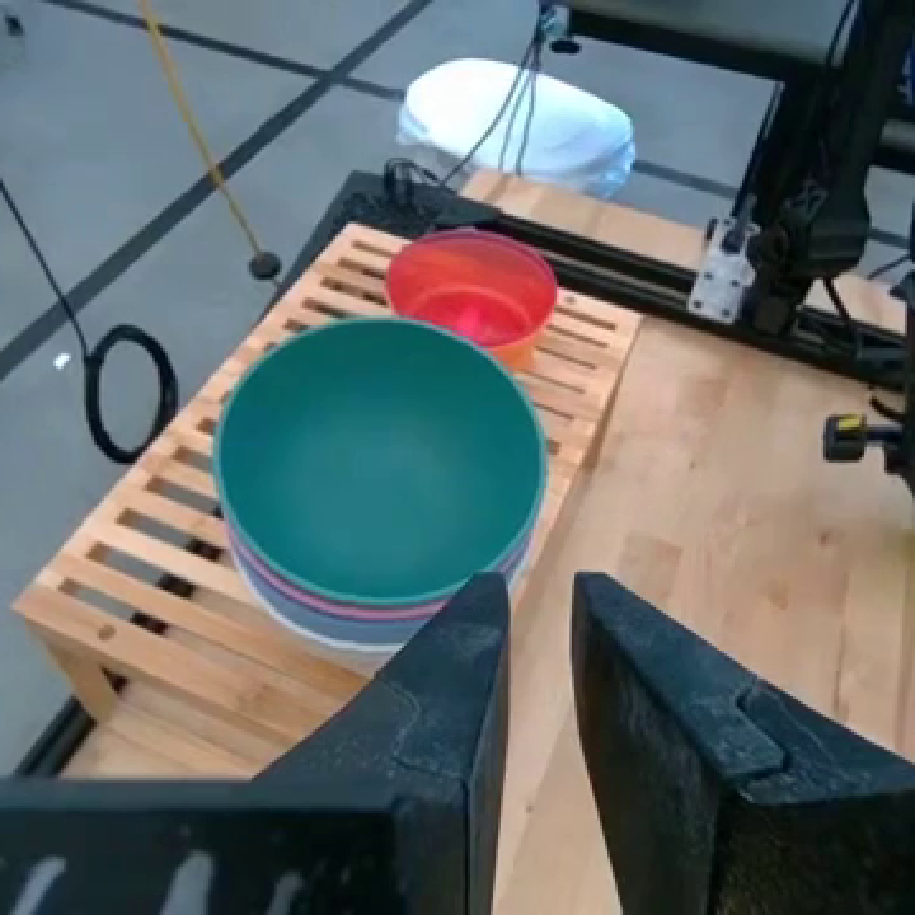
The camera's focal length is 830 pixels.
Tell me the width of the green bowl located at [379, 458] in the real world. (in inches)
5.8 inches.
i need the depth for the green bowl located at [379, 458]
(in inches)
16.8 inches.
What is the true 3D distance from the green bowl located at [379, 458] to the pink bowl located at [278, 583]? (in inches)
4.0 inches.
